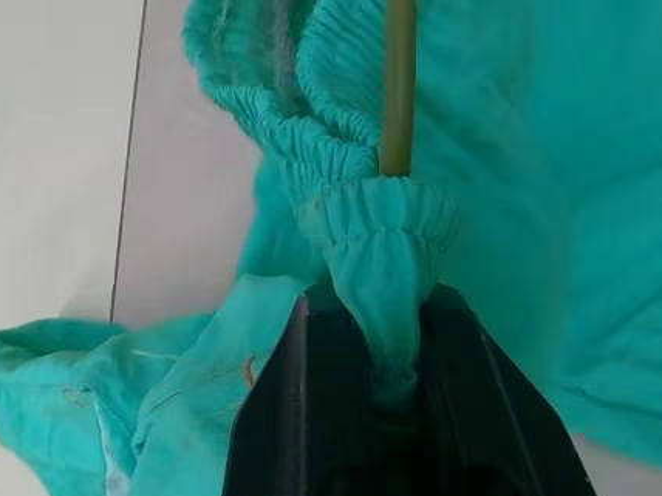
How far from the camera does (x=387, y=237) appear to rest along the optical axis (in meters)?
0.07

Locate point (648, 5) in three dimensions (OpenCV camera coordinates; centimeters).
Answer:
(12.3, -9.4, 23.9)

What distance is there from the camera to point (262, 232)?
0.24 m

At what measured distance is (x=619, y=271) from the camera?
0.22m

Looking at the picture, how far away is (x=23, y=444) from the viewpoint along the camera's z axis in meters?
0.24

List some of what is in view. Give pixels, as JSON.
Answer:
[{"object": "wire hanger", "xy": [398, 28]}]

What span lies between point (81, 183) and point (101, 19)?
3.88 inches

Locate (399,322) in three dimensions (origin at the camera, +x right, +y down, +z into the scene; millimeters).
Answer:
(8, 9, 72)

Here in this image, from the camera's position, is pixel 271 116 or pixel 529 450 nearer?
pixel 529 450

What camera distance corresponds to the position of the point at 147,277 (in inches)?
11.40

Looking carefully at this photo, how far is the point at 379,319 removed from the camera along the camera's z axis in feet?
0.23

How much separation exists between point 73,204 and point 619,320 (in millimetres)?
261

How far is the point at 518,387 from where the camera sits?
0.226ft

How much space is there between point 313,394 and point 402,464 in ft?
0.05

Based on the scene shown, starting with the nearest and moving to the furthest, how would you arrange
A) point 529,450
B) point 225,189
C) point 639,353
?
point 529,450, point 639,353, point 225,189

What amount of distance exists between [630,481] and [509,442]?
0.18 m

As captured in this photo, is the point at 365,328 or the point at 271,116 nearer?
the point at 365,328

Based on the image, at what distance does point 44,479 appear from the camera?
24.0 centimetres
